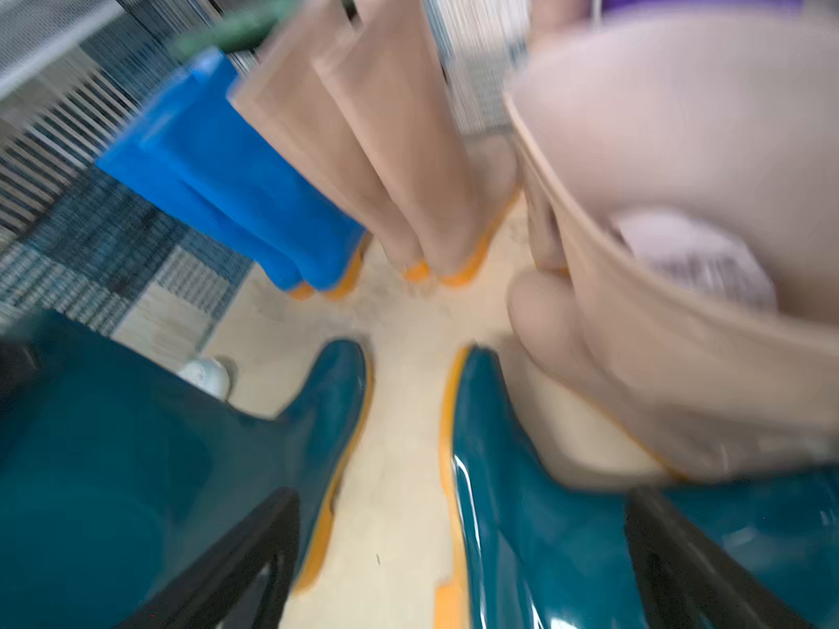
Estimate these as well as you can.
What move do the gripper fingers need, in their own frame, to reach the paper-stuffed beige boot located at 450,186 (inches)? Roughly is fine.
=> left 1 inch / up 1 inch / forward 13 inches
